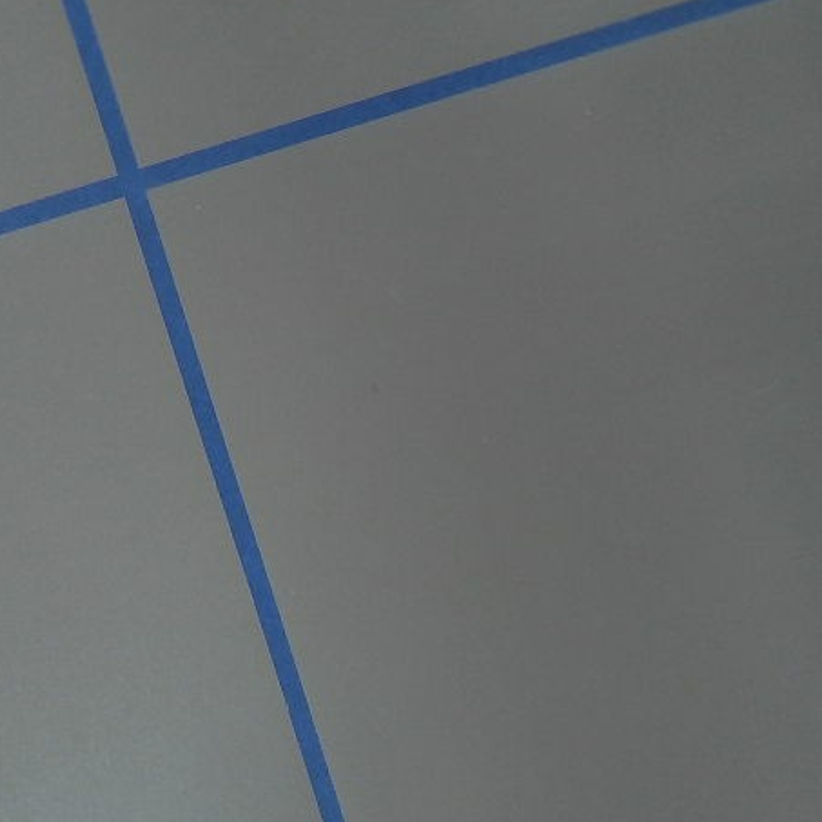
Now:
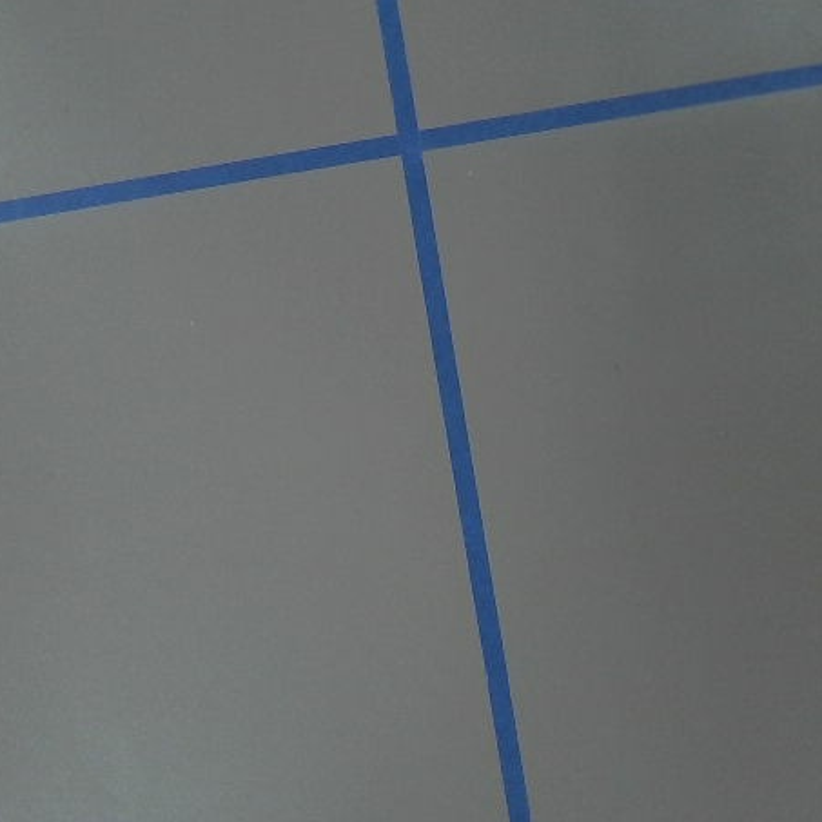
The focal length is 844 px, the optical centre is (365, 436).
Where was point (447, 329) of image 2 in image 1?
[199, 373]
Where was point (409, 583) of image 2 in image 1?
[199, 632]
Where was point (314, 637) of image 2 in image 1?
[113, 698]
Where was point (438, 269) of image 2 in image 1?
[180, 312]
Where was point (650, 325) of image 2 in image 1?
[404, 342]
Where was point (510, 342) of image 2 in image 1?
[265, 377]
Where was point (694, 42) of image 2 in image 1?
[412, 37]
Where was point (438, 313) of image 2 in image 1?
[187, 357]
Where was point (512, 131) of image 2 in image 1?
[236, 157]
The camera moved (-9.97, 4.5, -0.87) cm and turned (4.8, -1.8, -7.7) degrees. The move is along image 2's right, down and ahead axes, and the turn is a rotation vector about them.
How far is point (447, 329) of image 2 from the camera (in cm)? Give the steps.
Match in image 1: (199, 373)
Lens distortion: small
With the camera's turn undone = (199, 373) rotated by (-4.8, 1.8, 7.7) degrees = (232, 424)
Shift in x = 232 - 447 = -215 px
Pixels from centre = 232 - 365 = -133 px
Depth = (focal length · move right - pixels from centre · move ahead) / shift = (844 · (-9.97) - (-133) · (-0.87)) / (-215) = (-8414.68 - 115.71) / (-215) = -8530.39 / (-215) = 39.7 cm
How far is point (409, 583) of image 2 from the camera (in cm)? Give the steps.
Match in image 1: (199, 632)
Lens distortion: small
With the camera's turn undone = (199, 632) rotated by (-4.8, 1.8, 7.7) degrees = (193, 684)
Shift in x = 193 - 409 = -216 px
Pixels from centre = 193 - 365 = -172 px
Depth = (focal length · move right - pixels from centre · move ahead) / shift = (844 · (-9.97) - (-172) · (-0.87)) / (-216) = (-8414.68 - 149.64) / (-216) = -8564.32 / (-216) = 39.6 cm
